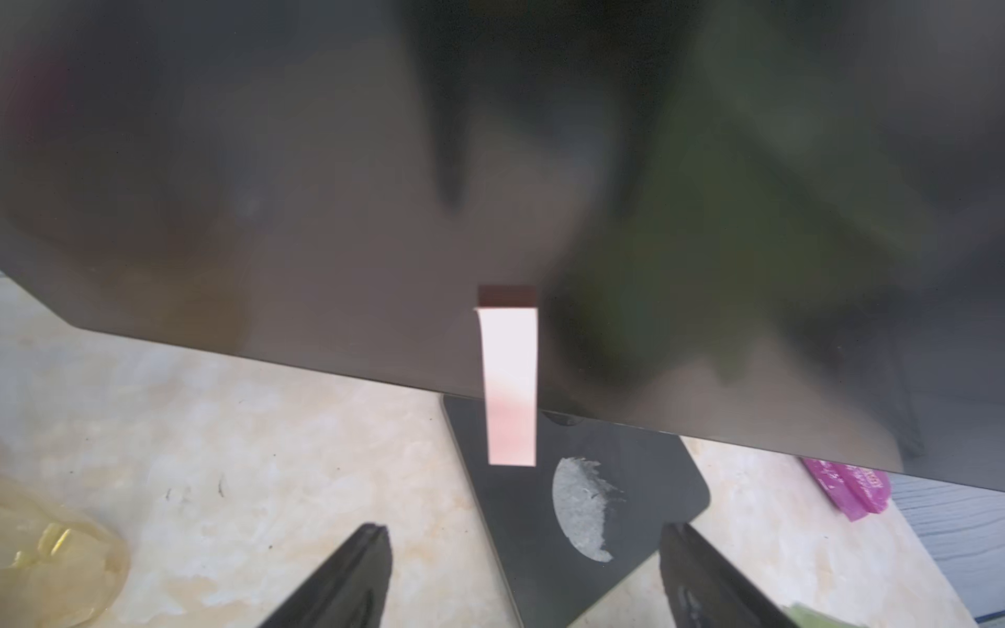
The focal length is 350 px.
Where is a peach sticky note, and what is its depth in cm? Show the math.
Position in the image: (507, 347)
Opposite edges: (483, 376), (536, 376)
Span in the image = 536 - 483 = 53 px
True span ~ 1.8 cm
Depth = focal length * true span / span in the image = 350 * 1.8 / 53 = 11.9 cm
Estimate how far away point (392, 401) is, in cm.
30.7
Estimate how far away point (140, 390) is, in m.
0.24
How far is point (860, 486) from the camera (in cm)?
43.6
